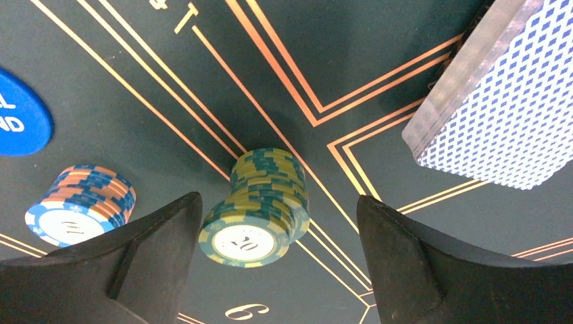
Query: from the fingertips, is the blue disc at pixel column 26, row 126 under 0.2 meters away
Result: Yep
